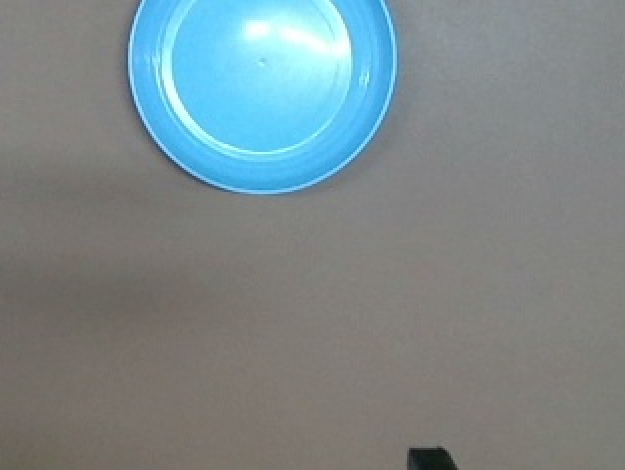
lens-to-pixel x=318, y=33 distance (centimetres) ... 57.9
distance camera to pixel x=444, y=95 (centimetres) ... 60.1
pixel x=262, y=71 range from camera (centimetres) ... 58.2
range to pixel x=74, y=81 (centimetres) ... 57.6
camera depth of pixel x=50, y=157 (centimetres) ... 58.5
